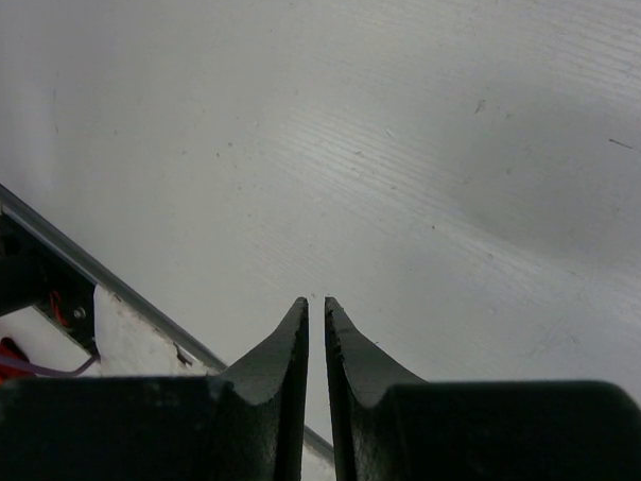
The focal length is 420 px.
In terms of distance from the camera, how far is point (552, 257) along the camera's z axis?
20.7 cm

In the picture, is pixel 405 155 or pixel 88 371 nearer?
pixel 405 155

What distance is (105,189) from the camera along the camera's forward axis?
1.295 ft

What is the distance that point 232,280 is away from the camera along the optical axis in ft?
1.098

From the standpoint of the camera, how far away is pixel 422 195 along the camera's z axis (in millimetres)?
234

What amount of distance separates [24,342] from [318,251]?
54.6 centimetres

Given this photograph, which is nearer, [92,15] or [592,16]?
[592,16]

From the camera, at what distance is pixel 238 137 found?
0.962ft

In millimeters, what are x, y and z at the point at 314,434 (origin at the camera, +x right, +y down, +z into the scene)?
(-5, 156, 333)

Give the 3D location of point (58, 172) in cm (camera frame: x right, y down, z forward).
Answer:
(-27.3, -7.1, 43.3)

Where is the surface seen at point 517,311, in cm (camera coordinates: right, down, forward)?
(10.6, 3.8, 22.3)

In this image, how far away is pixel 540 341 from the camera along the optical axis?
0.722ft

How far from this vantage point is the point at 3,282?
1.460 ft

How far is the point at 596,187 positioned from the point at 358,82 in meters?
0.132

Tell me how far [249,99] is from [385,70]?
0.098 meters

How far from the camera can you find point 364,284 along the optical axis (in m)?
0.269

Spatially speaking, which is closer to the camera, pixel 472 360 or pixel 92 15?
pixel 472 360

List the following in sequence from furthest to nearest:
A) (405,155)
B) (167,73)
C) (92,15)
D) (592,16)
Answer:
(92,15), (167,73), (405,155), (592,16)

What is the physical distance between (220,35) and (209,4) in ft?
0.068

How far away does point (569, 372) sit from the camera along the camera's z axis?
0.709ft

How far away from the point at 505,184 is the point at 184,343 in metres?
0.313

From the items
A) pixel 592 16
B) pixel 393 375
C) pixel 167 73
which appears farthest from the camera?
pixel 167 73

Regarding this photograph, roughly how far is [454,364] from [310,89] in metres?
0.188
